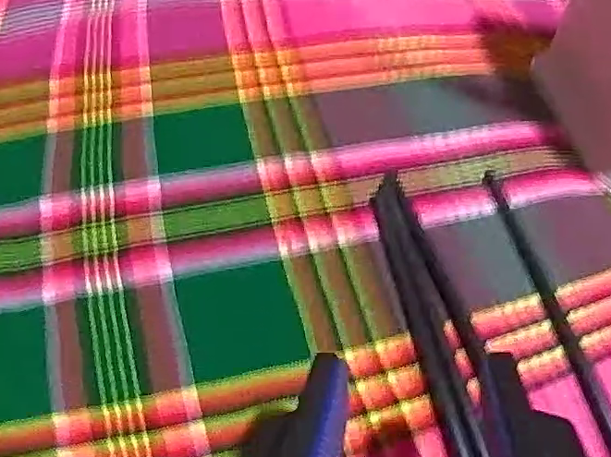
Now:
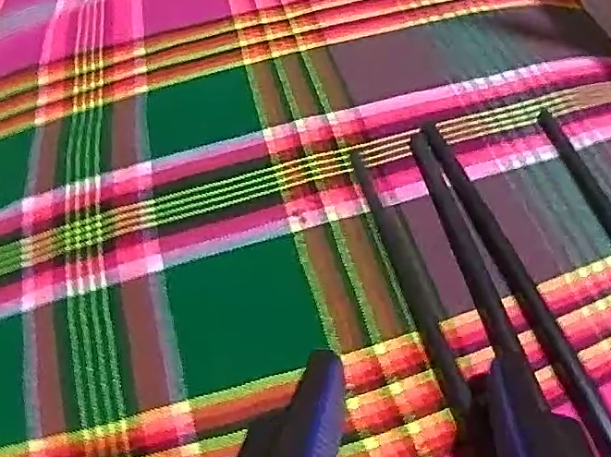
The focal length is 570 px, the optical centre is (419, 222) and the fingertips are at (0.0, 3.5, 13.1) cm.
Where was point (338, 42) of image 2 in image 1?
[321, 89]
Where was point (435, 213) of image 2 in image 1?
[397, 253]
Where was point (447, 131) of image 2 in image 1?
[408, 183]
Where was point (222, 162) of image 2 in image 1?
[221, 187]
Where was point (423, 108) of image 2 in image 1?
[390, 157]
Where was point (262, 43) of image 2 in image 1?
[255, 80]
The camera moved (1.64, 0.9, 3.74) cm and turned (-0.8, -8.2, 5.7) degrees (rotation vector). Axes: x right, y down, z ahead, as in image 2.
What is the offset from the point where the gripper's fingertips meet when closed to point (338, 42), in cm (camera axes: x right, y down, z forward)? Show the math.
Match in image 1: (321, 89)
Lens distortion: small
Corrected for the turn = (321, 89) rotated by (0.8, 8.2, -5.7) degrees = (390, 89)
Disparity in x = 390 - 338 = 52 px
Pixels from centre = 390 - 419 = -29 px
Depth = (focal length * move right - pixels from centre * move ahead) / disparity = (570 * 1.64 - (-29) * 3.74) / 52 = (934.8 - (-108.46)) / 52 = 1043.26 / 52 = 20.1 cm
Right of the camera ~ -3.0 cm
Down from the camera ~ -6.6 cm
Offset = (right, down, depth) - fingertips = (-3.0, -6.6, 20.1) - (0.0, 3.5, 13.1) = (-3.0, -10.1, 7.0) cm
Would closing now pinch that exact spot? no
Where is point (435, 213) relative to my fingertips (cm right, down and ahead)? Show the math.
Match in image 1: (397, 253)
Lens distortion: small
Corrected for the turn = (397, 253) rotated by (0.8, 8.2, -5.7) degrees = (481, 243)
Disparity in x = 481 - 435 = 46 px
Pixels from centre = 481 - 419 = 62 px
Depth = (focal length * move right - pixels from centre * move ahead) / disparity = (570 * 1.64 - 62 * 3.74) / 46 = (934.8 - 231.88) / 46 = 702.92 / 46 = 15.3 cm
Right of the camera = (x - centre x) * depth / focal length = (435 - 419) * 15.3 / 570 = 0.4 cm
Down from the camera = (y - centre y) * depth / focal length = (213 - 222) * 15.3 / 570 = -0.2 cm
Offset = (right, down, depth) - fingertips = (0.4, -0.2, 15.3) - (0.0, 3.5, 13.1) = (0.4, -3.7, 2.2) cm
Would closing now pinch that exact spot? no
